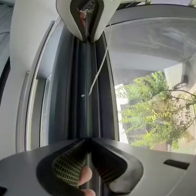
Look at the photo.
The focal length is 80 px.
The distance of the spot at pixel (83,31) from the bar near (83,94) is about 11.1 centimeters.
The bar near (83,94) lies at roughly 12.6 centimeters from the camera.
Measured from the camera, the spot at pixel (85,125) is 11.4 centimeters away.
